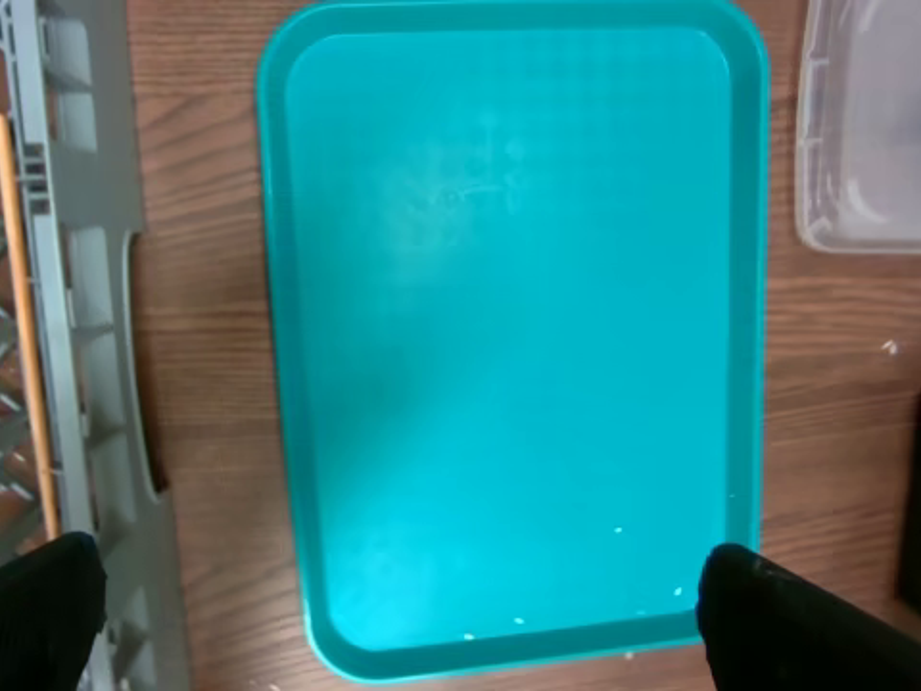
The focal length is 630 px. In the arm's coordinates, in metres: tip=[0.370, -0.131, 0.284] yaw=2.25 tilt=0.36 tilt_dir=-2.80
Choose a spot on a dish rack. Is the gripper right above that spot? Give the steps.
Dish rack: pixel (100, 288)
Going straight down, the gripper lands at: (344, 347)
Offset right in the image ≈ -0.121 m
Offset up in the image ≈ 0.037 m
Image right, in the arm's axes = (cos(yaw), sin(yaw)) = (cos(2.25), sin(2.25)) = (-0.628, 0.778)
Image up, in the arm's axes = (-sin(yaw), cos(yaw)) = (-0.778, -0.628)
Move = offset right * image right + offset up * image up = -0.121 * (-0.628, 0.778) + 0.037 * (-0.778, -0.628) = (0.047, -0.117) m
New position = tip + move = (0.370, -0.131) + (0.047, -0.117) = (0.417, -0.248) m
Distance to move = sqrt(0.047^2 + (-0.117)^2) = 0.126 m
Lined up (within 0.02 m)? 0.126 >= 0.02, so no
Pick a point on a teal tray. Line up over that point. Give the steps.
Teal tray: pixel (519, 288)
Going straight down, the gripper lands at: (344, 347)
Offset right in the image ≈ 0.108 m
Offset up in the image ≈ 0.036 m
Image right, in the arm's axes = (cos(yaw), sin(yaw)) = (cos(2.25), sin(2.25)) = (-0.628, 0.778)
Image up, in the arm's axes = (-sin(yaw), cos(yaw)) = (-0.778, -0.628)
Move = offset right * image right + offset up * image up = 0.108 * (-0.628, 0.778) + 0.036 * (-0.778, -0.628) = (-0.096, 0.061) m
New position = tip + move = (0.370, -0.131) + (-0.096, 0.061) = (0.274, -0.070) m
Distance to move = sqrt((-0.096)^2 + 0.061^2) = 0.114 m
Lined up before the move (within 0.02 m)? 0.114 >= 0.02, so no
